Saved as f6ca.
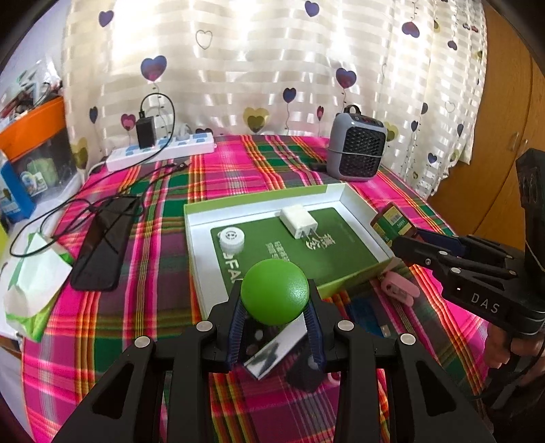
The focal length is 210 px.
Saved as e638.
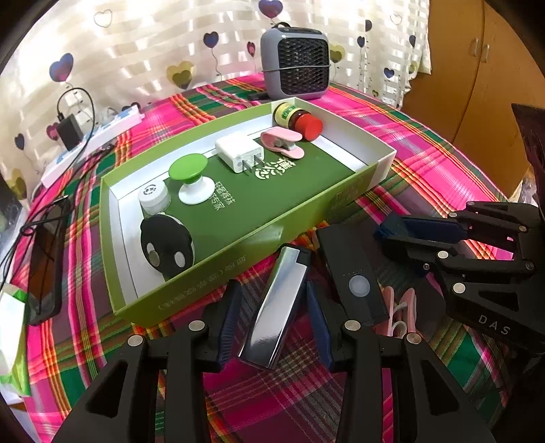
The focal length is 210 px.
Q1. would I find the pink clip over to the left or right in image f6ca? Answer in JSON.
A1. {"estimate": "right"}

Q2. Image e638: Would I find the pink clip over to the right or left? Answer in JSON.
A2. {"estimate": "right"}

